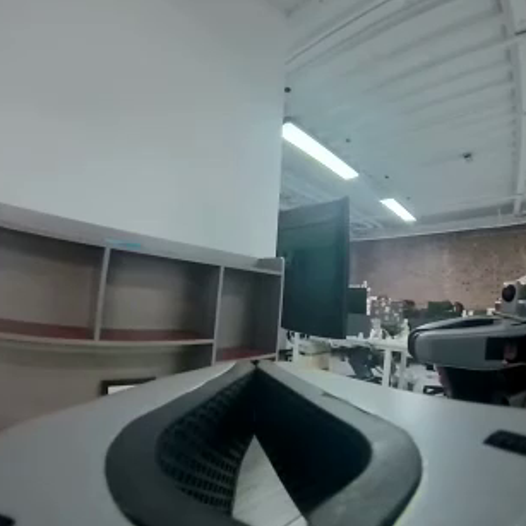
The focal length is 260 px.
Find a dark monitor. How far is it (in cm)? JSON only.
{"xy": [314, 263], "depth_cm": 132.6}
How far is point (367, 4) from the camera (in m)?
1.248
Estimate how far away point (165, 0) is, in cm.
83.2
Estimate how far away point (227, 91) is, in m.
0.984
